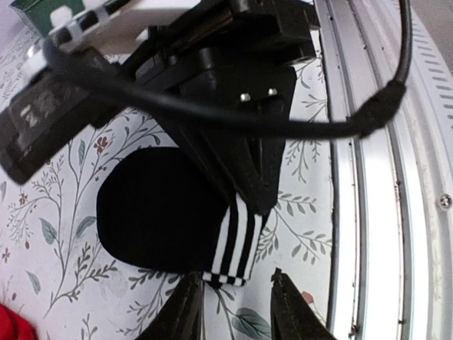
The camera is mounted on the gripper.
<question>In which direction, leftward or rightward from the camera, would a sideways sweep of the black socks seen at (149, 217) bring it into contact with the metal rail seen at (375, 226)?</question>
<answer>rightward</answer>
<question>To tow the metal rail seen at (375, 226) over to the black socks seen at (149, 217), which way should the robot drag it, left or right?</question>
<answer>left</answer>
